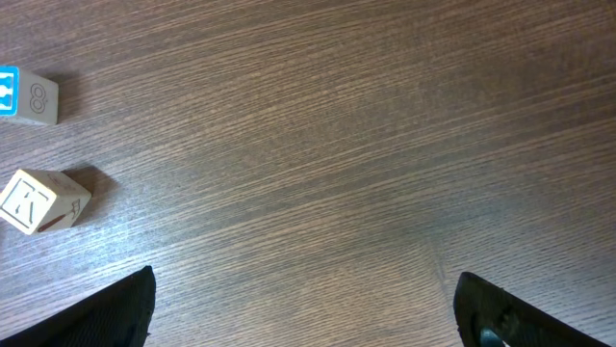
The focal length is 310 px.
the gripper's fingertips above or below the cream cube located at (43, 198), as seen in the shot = below
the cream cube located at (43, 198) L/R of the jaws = left
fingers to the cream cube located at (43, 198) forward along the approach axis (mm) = 89
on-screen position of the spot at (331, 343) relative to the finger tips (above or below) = below
